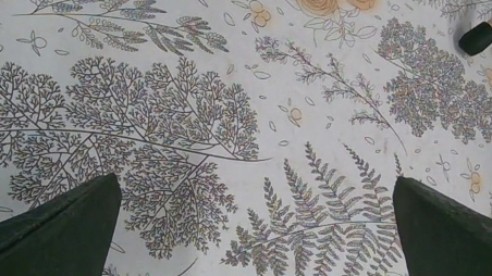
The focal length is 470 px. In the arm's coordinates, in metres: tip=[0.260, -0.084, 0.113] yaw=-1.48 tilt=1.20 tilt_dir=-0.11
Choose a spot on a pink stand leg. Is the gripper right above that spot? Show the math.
Pink stand leg: pixel (481, 36)
Going straight down, the gripper lands at: (160, 215)
Error right in the image ≈ 0.241 m
Error up in the image ≈ 0.150 m
Image right, in the arm's axes = (cos(yaw), sin(yaw)) = (cos(-1.48), sin(-1.48)) = (0.091, -0.996)
Image up, in the arm's axes = (-sin(yaw), cos(yaw)) = (0.996, 0.091)
Move = error right × image right + error up × image up = 0.241 × (0.091, -0.996) + 0.150 × (0.996, 0.091) = (0.171, -0.226) m
New position = tip + move = (0.260, -0.084) + (0.171, -0.226) = (0.431, -0.310) m
Length of the move = √(0.171² + (-0.226)²) = 0.283 m
Lined up (within 0.02 m)? 0.283 ≥ 0.02, so no
